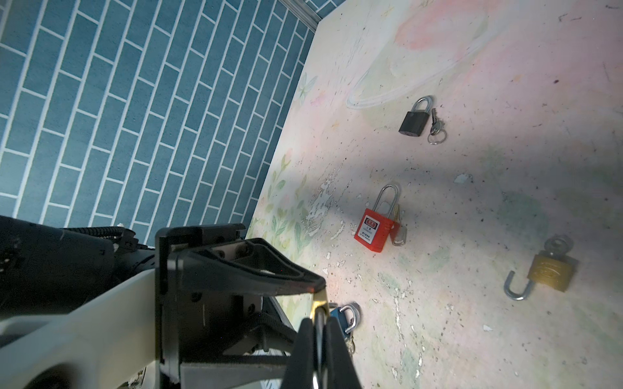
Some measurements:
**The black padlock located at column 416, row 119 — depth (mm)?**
295 mm.

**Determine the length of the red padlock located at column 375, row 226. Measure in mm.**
89 mm.

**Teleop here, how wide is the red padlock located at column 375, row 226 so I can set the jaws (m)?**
0.041 m.

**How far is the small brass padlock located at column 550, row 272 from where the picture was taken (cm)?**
16.5 cm.

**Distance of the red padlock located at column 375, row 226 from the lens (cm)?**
29.2 cm.

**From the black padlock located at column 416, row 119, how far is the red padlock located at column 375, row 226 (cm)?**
14.6 cm.

